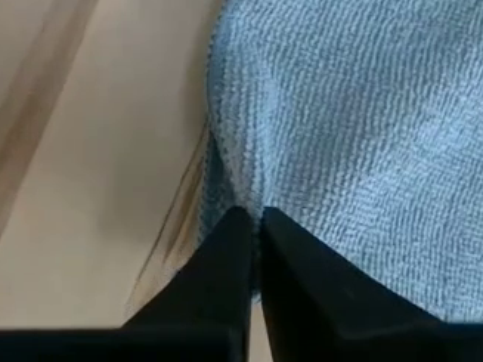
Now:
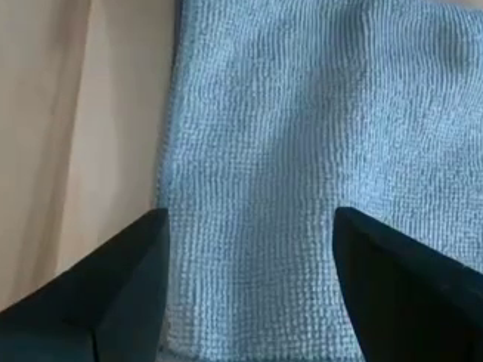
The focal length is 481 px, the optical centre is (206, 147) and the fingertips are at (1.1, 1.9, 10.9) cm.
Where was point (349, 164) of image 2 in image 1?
[435, 103]
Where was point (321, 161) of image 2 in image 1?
[406, 89]
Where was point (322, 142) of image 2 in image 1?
[412, 67]
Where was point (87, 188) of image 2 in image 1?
[121, 16]
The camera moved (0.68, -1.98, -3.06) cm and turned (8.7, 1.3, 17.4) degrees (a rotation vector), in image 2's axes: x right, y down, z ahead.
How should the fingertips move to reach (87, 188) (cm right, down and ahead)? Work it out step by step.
Match in image 1: (121, 16)
Lens distortion: small
With the camera's turn undone = (121, 16) rotated by (-8.7, -1.3, -17.4) degrees = (88, 122)
Disparity in y = 122 - 188 = -66 px
Pixels from centre = 122 - 147 = -25 px
Depth = (focal length * move down - pixels from centre * move ahead) / disparity = (481 * (-1.98) - (-25) * (-3.06)) / (-66) = (-952.38 - 76.5) / (-66) = -1028.88 / (-66) = 15.6 cm
Right of the camera = (x - centre x) * depth / focal length = (87 - 206) * 15.6 / 481 = -3.9 cm
Down from the camera = (y - centre y) * depth / focal length = (188 - 147) * 15.6 / 481 = 1.3 cm
Offset = (right, down, depth) - fingertips = (-3.9, 1.3, 15.6) - (1.1, 1.9, 10.9) = (-5.0, -0.6, 4.7) cm
Would closing now pinch that exact spot? no
